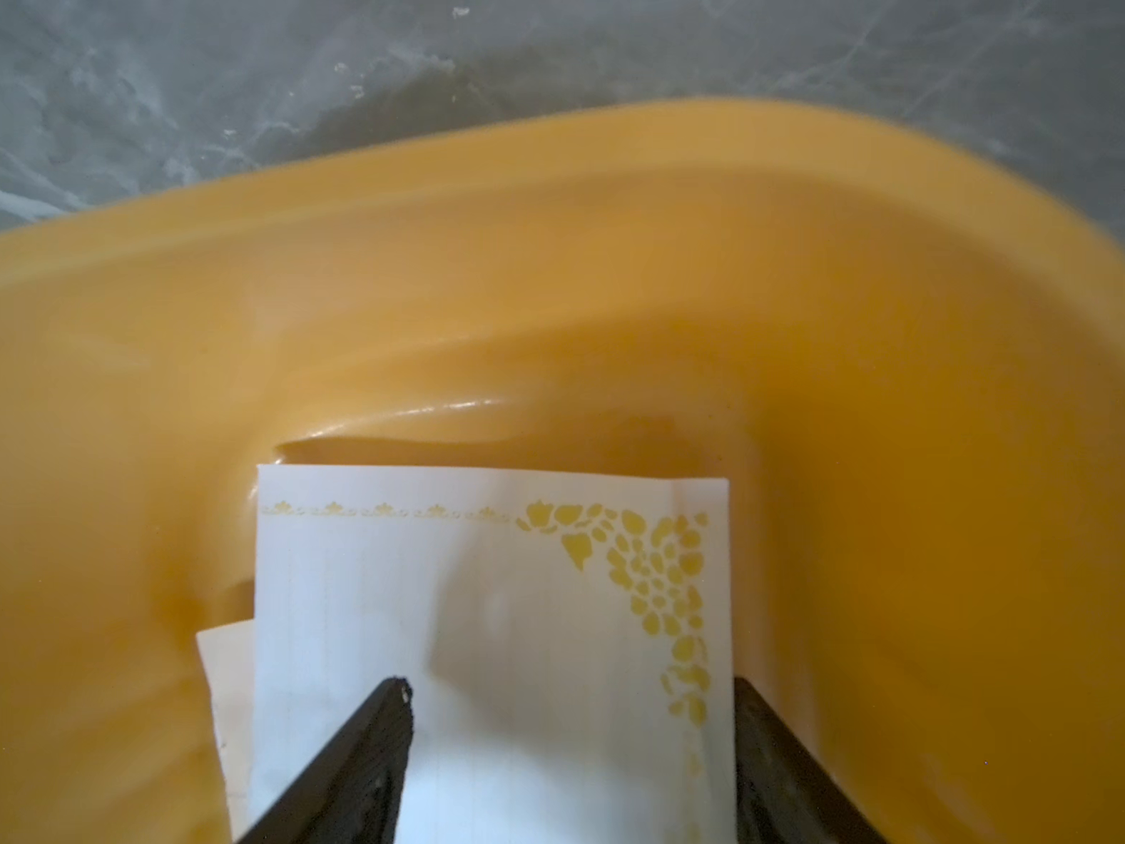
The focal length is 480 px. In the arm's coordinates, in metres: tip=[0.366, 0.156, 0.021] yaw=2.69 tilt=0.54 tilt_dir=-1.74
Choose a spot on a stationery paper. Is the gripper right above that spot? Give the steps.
Stationery paper: at (490, 629)
Going straight down, the gripper lands at: (557, 706)
Offset right in the image ≈ -0.013 m
Offset up in the image ≈ 0.014 m
Image right, in the arm's axes = (cos(yaw), sin(yaw)) = (cos(2.69), sin(2.69)) = (-0.900, 0.436)
Image up, in the arm's axes = (-sin(yaw), cos(yaw)) = (-0.436, -0.900)
Move = offset right × image right + offset up × image up = -0.013 × (-0.900, 0.436) + 0.014 × (-0.436, -0.900) = (0.006, -0.018) m
Goal = tip + move = (0.366, 0.156) + (0.006, -0.018) = (0.372, 0.138) m
Length of the move = √(0.006² + (-0.018)²) = 0.019 m
Lined up (within 0.02 m)? 0.019 < 0.02, so yes
